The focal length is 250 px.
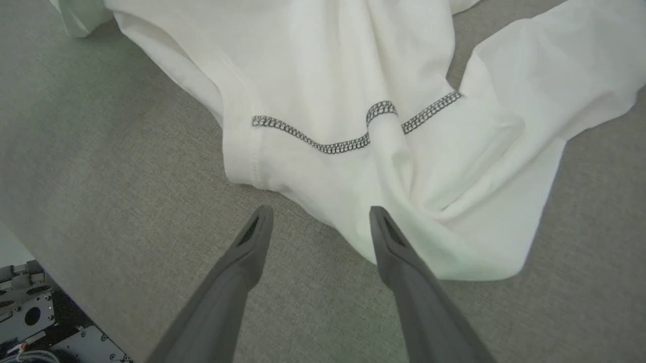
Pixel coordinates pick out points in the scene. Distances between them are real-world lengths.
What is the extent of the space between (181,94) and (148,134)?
3.7 cm

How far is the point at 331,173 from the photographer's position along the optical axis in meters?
0.138

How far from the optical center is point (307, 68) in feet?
0.537

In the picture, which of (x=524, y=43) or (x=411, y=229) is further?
(x=524, y=43)

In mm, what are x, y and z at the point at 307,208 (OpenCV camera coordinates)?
(-8, 15, 138)

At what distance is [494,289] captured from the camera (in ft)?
0.414

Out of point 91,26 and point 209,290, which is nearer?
point 209,290

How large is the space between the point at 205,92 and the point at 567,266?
0.227 metres

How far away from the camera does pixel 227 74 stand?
153 millimetres

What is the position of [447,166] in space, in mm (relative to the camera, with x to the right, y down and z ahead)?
(65, -7, 128)

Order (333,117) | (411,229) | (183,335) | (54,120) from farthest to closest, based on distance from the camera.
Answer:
(54,120)
(333,117)
(411,229)
(183,335)

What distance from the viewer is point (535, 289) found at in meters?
0.125

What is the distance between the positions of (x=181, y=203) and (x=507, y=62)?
0.780 ft

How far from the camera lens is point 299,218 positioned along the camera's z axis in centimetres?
14.6

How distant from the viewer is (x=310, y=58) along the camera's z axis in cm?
16.5

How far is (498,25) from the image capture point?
0.190m

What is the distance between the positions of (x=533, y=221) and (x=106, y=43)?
33.5cm

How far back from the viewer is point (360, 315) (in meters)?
0.128

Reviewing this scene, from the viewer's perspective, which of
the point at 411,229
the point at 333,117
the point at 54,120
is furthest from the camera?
the point at 54,120

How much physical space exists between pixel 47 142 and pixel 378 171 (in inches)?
9.76

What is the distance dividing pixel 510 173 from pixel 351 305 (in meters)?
0.110

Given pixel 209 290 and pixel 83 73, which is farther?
pixel 83 73

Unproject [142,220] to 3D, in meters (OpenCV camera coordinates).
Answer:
(-0.113, 0.025, 0.155)
